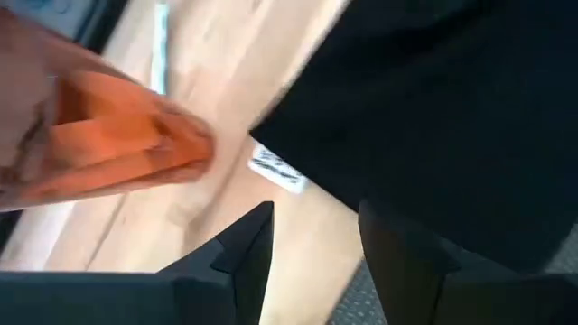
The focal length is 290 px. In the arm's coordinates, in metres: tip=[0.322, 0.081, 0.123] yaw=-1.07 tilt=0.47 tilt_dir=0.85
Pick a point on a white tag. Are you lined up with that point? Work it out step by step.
White tag: pixel (275, 170)
Going straight down, the gripper lands at: (333, 203)
Offset right in the image ≈ -0.048 m
Offset up in the image ≈ 0.029 m
Image right, in the arm's axes = (cos(yaw), sin(yaw)) = (cos(-1.07), sin(-1.07)) = (0.480, -0.877)
Image up, in the arm's axes = (-sin(yaw), cos(yaw)) = (0.877, 0.480)
Move = offset right · image right + offset up · image up = -0.048 · (0.480, -0.877) + 0.029 · (0.877, 0.480) = (0.002, 0.056) m
New position = tip + move = (0.322, 0.081) + (0.002, 0.056) = (0.324, 0.137) m
Distance to move = √(0.002² + 0.056²) = 0.056 m
Lined up (within 0.02 m)? 0.056 ≥ 0.02, so no
